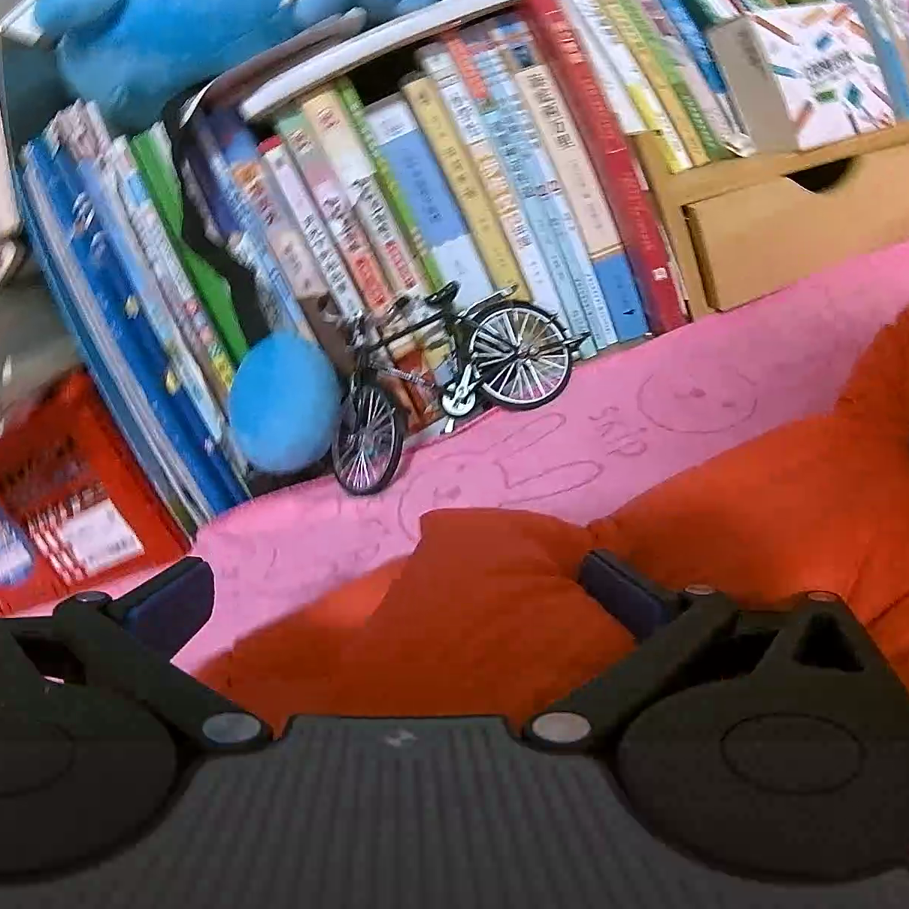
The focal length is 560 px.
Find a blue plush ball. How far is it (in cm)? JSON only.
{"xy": [286, 391], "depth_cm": 29.2}
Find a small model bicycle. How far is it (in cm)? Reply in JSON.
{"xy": [511, 349], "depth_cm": 32.0}
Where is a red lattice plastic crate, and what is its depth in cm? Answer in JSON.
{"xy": [52, 513], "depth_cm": 34.4}
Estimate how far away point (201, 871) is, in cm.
3.7
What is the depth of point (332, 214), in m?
0.320
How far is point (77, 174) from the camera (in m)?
0.270
